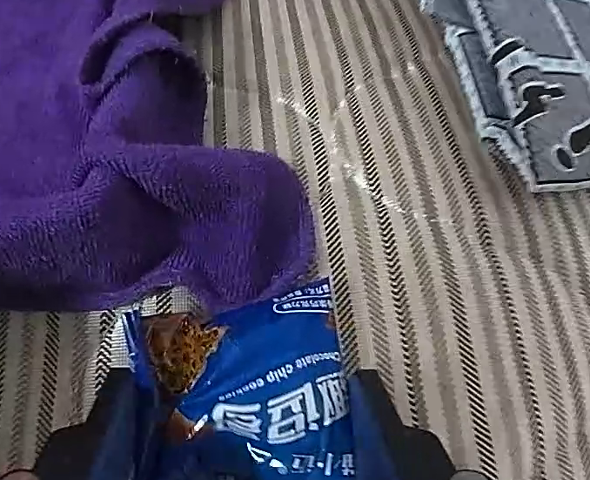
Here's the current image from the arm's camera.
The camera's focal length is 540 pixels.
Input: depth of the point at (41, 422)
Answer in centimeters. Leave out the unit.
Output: 12.0
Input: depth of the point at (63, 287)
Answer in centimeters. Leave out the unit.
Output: 12.7
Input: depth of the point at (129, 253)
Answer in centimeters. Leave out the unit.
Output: 12.6
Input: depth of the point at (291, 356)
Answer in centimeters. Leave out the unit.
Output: 11.3
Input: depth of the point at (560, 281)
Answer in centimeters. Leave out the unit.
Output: 15.1
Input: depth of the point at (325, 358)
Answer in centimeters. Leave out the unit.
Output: 11.4
